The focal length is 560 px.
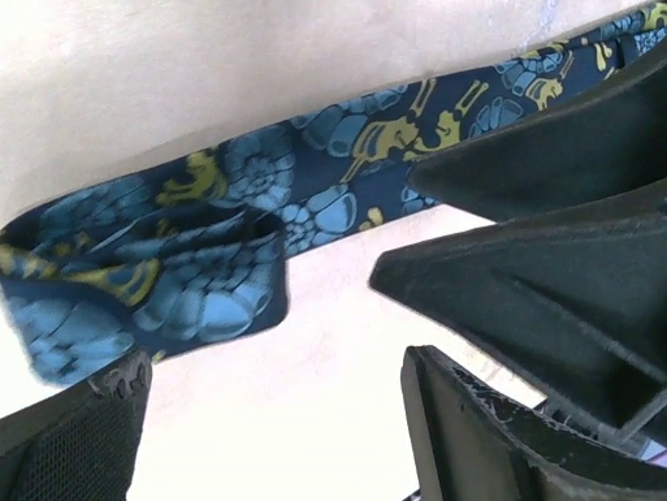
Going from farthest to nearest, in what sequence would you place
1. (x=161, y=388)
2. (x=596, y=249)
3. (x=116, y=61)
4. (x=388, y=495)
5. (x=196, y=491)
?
(x=388, y=495) > (x=196, y=491) > (x=161, y=388) > (x=116, y=61) > (x=596, y=249)

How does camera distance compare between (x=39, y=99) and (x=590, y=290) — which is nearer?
(x=590, y=290)

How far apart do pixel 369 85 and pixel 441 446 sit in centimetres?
16.0

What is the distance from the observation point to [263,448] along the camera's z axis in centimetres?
27.0

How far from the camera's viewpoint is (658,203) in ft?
0.414

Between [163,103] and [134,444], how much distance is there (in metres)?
0.116

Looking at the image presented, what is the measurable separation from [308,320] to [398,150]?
87 mm

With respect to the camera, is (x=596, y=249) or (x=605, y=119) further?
(x=605, y=119)

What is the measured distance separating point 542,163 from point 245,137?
10.7 cm

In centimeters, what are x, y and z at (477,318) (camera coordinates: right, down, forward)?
(4.0, 1.9, 15.7)

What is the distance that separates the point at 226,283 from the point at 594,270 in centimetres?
10.2

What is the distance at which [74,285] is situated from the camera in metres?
0.154

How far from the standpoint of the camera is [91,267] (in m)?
0.158

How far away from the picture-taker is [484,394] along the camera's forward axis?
11.1cm

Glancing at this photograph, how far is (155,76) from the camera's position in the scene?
7.43 inches

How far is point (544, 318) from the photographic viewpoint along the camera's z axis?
5.94 inches

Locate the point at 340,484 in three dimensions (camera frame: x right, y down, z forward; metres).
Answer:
(0.003, 0.132, 0.311)

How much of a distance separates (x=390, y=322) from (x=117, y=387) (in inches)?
7.44

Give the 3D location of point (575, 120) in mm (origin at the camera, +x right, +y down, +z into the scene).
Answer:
(81, -44, 190)

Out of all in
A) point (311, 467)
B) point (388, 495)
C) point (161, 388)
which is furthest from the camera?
point (388, 495)

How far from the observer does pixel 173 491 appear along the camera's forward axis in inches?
9.75

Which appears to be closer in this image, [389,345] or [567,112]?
[567,112]

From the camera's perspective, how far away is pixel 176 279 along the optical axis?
0.163 m
